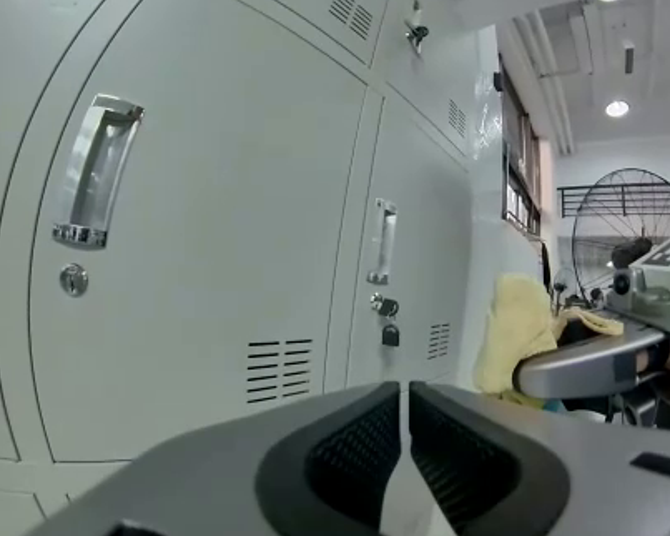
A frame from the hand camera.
Does pixel (406, 352) appear closer to the camera than the yellow cloth at (517, 332) in this picture?
Options: Yes | No
-> No
Check which of pixel (268, 140) and pixel (581, 160) is farther from the camera.
Options: pixel (581, 160) | pixel (268, 140)
-> pixel (581, 160)
What's nearer the camera in this picture, pixel (393, 272) or pixel (338, 385)?
Options: pixel (338, 385) | pixel (393, 272)
-> pixel (338, 385)
